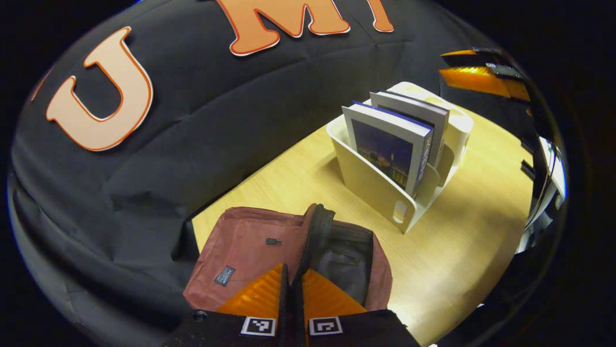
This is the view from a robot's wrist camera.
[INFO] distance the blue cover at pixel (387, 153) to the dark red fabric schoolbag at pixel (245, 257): 0.35 m
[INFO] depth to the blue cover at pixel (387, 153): 0.31 m
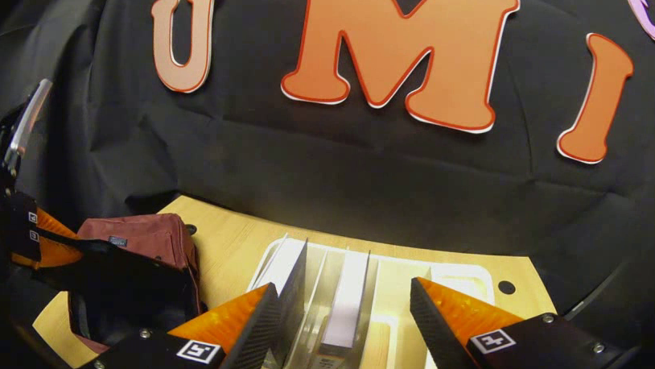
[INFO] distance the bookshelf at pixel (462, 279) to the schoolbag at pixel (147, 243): 0.56 m
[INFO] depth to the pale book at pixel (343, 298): 0.23 m
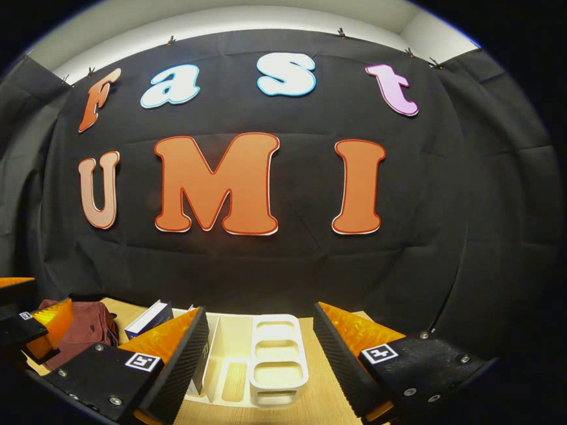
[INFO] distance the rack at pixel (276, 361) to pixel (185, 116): 0.72 m
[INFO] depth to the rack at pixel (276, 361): 0.28 m
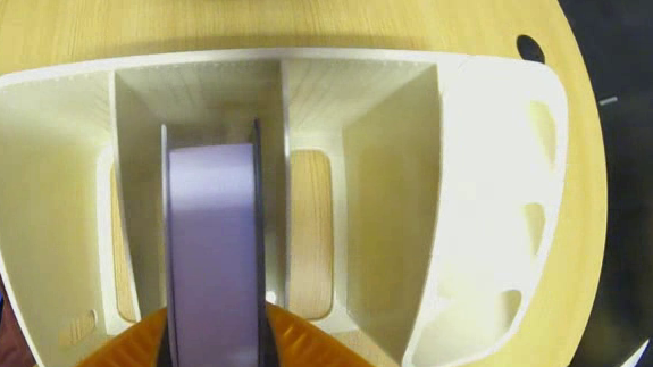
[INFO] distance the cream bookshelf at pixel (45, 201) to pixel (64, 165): 0.04 m
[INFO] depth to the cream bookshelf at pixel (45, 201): 0.20 m
